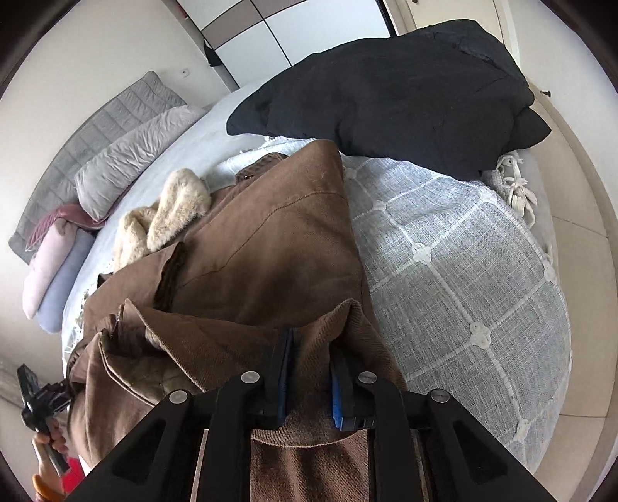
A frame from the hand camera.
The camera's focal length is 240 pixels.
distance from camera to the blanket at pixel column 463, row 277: 13.8 cm
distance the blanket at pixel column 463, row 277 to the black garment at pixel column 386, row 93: 20.9 cm
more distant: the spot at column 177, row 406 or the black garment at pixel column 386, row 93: The black garment at pixel column 386, row 93
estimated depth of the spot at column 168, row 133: 105.1 cm
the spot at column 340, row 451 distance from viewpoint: 10.2 cm
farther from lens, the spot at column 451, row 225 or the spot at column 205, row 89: The spot at column 205, row 89
